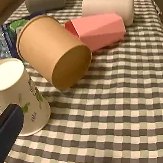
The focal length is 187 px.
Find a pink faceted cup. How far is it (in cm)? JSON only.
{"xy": [97, 31], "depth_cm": 30.2}
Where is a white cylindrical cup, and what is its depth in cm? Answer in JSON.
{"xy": [109, 5], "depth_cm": 35.7}
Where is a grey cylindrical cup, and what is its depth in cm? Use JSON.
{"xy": [44, 1], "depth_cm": 45.1}
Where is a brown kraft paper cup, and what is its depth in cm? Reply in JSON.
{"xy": [51, 53], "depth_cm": 23.2}
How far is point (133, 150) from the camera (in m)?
0.190
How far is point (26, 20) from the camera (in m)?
0.319
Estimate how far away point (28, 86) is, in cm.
19.3
